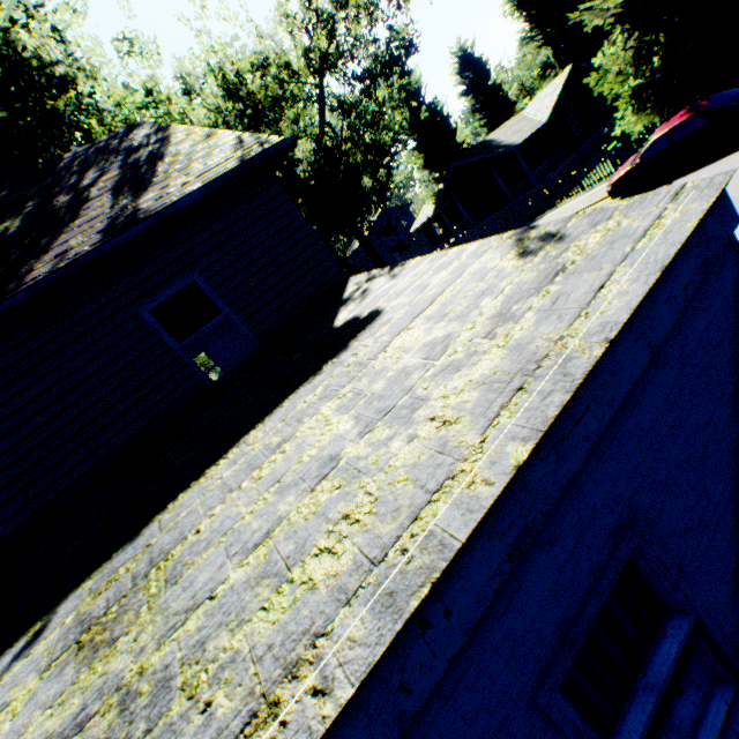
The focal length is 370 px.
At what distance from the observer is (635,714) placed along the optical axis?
6.29ft

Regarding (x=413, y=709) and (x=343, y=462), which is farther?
(x=343, y=462)

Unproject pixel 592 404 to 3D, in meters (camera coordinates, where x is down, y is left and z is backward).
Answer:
(0.17, -1.09, -1.81)

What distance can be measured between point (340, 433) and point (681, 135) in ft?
57.4

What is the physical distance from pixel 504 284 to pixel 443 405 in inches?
53.3

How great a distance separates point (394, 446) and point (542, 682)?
3.99 feet

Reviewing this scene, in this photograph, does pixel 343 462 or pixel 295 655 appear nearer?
pixel 295 655

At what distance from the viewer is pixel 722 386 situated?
2.38m

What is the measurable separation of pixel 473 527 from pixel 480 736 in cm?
91

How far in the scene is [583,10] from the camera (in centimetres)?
3350

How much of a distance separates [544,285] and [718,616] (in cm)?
224

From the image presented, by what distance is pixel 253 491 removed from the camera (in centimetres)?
250

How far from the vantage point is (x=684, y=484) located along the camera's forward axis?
2.15 metres

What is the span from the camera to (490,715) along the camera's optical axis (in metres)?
1.52

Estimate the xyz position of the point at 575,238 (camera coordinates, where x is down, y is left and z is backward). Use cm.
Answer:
(-100, -158, -283)

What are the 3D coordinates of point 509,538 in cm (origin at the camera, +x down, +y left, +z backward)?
(71, -59, -155)

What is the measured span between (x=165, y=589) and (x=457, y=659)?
66.4 inches

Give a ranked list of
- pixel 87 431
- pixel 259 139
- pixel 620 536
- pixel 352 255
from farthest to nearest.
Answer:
pixel 352 255 > pixel 259 139 > pixel 87 431 > pixel 620 536

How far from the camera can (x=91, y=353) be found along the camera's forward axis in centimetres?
520

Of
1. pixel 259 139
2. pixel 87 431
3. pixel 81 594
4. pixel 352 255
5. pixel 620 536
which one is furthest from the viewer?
pixel 352 255

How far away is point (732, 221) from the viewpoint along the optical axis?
2465 mm

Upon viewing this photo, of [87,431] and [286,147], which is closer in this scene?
[87,431]

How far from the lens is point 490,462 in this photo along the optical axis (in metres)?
1.56
